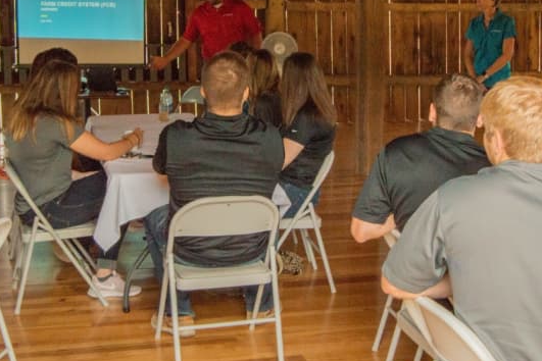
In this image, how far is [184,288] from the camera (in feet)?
12.9

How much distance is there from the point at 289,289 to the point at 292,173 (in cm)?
64

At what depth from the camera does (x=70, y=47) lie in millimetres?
11751

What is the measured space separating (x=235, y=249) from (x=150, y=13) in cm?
826

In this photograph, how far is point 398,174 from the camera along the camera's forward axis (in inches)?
126

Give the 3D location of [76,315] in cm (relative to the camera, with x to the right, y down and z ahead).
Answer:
(-97, 67, 481)

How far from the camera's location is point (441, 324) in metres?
2.24

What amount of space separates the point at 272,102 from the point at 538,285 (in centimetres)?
327

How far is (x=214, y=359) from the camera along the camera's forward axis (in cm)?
420

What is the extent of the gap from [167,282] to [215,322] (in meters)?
0.40

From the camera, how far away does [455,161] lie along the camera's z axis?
324cm

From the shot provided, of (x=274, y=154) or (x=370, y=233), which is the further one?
(x=274, y=154)

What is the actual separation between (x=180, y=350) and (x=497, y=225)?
2.24 meters

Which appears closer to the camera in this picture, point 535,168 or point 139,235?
point 535,168

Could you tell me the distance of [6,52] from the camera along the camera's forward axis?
1152 cm

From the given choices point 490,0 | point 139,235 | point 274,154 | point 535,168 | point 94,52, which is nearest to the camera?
point 535,168

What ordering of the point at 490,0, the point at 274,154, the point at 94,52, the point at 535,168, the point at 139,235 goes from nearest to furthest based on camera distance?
1. the point at 535,168
2. the point at 274,154
3. the point at 139,235
4. the point at 490,0
5. the point at 94,52

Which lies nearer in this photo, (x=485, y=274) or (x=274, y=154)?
(x=485, y=274)

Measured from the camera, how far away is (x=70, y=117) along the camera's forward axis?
4.57 metres

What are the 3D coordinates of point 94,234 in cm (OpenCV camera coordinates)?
(-86, 26, 471)

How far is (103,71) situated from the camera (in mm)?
9836

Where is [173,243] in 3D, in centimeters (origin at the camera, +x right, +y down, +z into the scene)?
(-40, 25, 390)

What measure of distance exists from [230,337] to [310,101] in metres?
1.27
